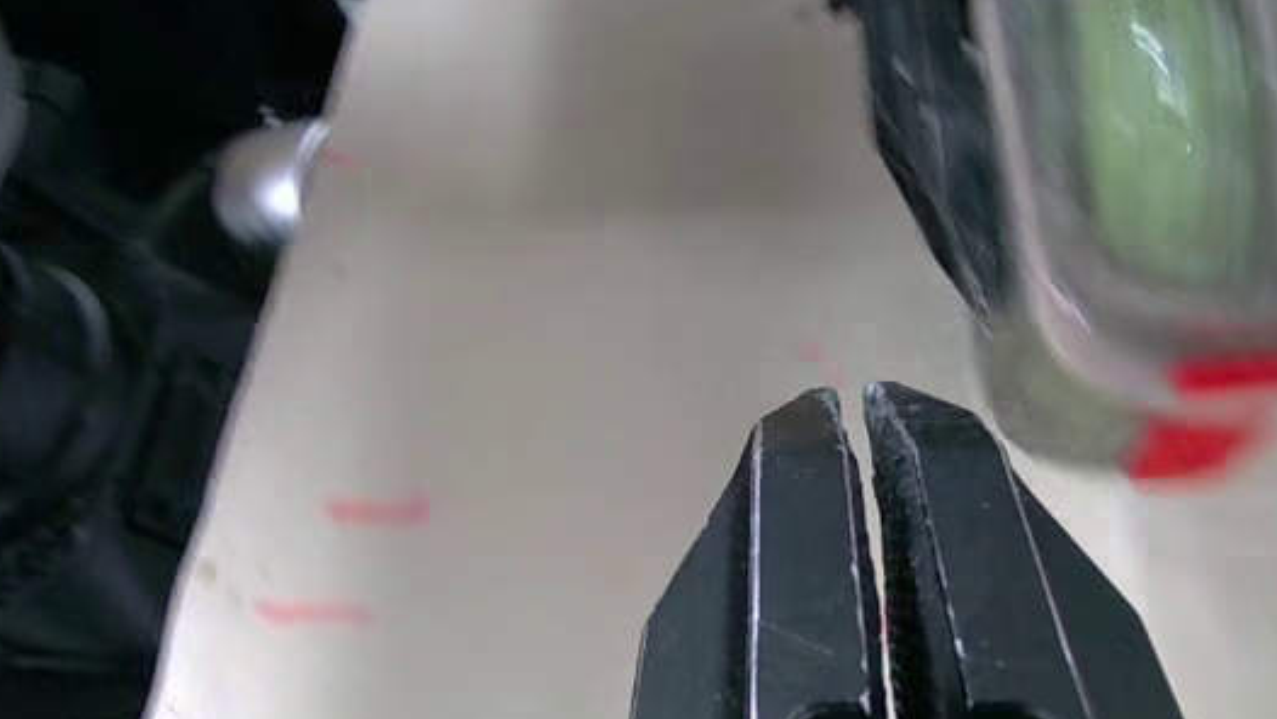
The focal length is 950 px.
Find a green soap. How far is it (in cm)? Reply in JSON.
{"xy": [1166, 129], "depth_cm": 9.2}
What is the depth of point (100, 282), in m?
0.301
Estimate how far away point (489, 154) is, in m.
0.224
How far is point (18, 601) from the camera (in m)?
0.261
